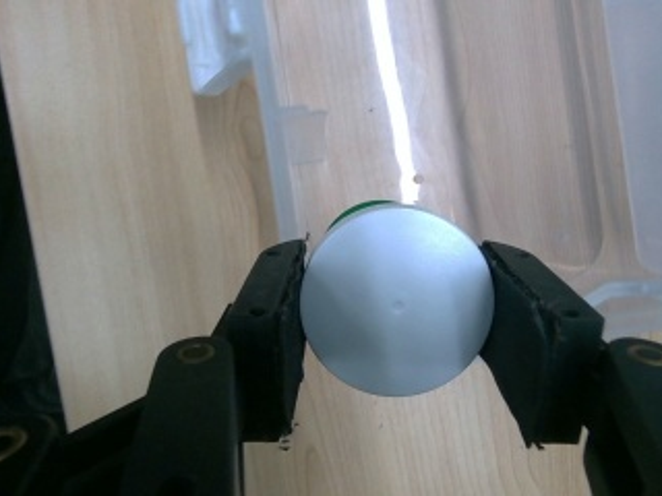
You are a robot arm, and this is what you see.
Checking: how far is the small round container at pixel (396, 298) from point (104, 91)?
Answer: Approx. 9in.
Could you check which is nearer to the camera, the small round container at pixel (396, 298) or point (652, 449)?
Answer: Point (652, 449).
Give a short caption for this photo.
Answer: Gripper grasping a round-topped object
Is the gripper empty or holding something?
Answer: Holding something
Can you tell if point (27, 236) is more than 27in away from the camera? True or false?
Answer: False.
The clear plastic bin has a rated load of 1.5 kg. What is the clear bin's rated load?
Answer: 1.5 kg
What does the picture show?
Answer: A black two-fingered gripper holds an object with a round, silvery-white top above a clear plastic bin on a light wood-grain surface.
